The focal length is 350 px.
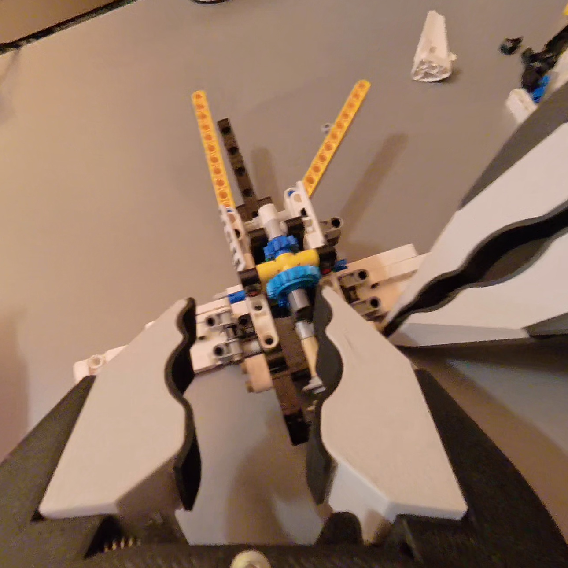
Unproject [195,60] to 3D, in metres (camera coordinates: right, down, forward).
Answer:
(-0.078, -0.186, 0.328)

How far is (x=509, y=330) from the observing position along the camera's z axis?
13.1 centimetres

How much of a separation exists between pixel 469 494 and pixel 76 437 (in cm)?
7.8

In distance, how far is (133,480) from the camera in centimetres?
6.0

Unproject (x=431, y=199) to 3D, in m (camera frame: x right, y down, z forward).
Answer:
(0.088, -0.049, 0.234)

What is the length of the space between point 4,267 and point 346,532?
26.4 cm

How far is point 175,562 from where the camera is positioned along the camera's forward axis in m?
0.045

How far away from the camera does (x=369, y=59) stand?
0.311 meters

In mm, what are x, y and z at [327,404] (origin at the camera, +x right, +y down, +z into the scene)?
(10, 29, 81)

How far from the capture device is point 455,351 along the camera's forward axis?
18.1 cm

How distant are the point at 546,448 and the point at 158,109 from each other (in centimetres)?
33.2

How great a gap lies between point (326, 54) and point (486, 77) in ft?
0.395

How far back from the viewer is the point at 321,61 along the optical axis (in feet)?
1.032

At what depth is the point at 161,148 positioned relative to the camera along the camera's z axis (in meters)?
0.275

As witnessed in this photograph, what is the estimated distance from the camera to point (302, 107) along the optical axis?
28.7 centimetres

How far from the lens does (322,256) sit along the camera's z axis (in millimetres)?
146
